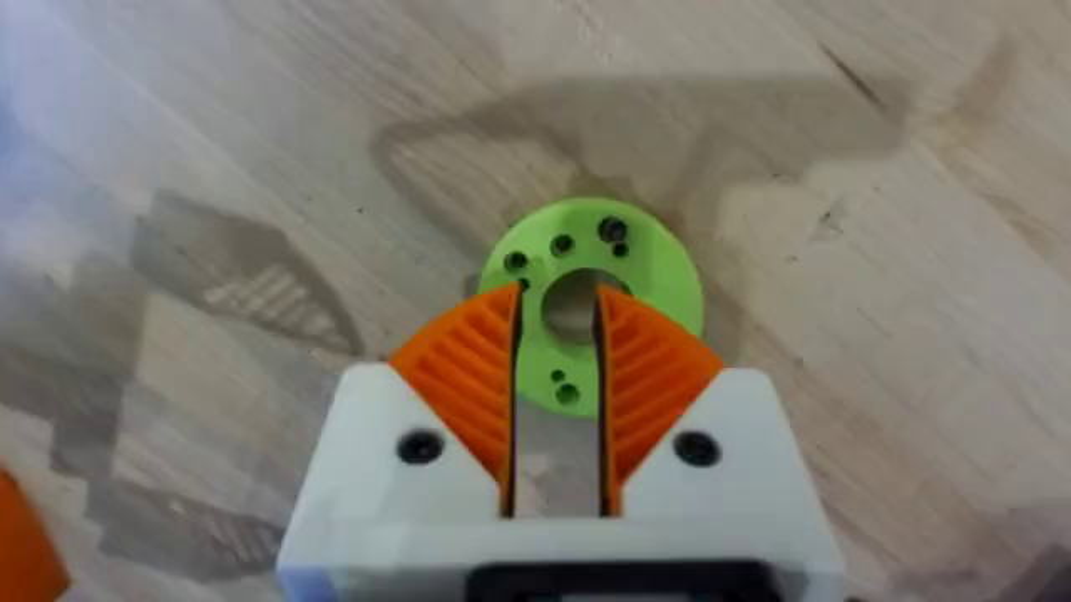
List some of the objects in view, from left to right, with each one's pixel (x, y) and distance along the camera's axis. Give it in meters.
1. orange plastic object: [461, 363], 0.137 m
2. green round plastic disc: [623, 241], 0.230 m
3. orange plastic object: [653, 368], 0.137 m

